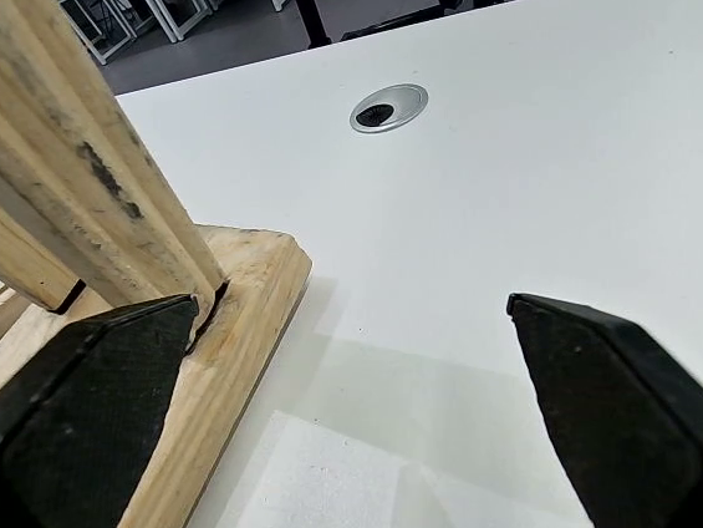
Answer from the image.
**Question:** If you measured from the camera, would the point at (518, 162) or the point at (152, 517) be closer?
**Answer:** the point at (152, 517)

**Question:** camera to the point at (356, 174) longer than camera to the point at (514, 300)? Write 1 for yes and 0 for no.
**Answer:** 1

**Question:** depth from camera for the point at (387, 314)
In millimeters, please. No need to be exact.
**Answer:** 178 mm

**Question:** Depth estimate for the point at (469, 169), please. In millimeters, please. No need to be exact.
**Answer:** 220 mm

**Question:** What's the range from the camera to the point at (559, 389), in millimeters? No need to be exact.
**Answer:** 75 mm

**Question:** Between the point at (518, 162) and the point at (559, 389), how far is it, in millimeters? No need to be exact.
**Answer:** 165 mm

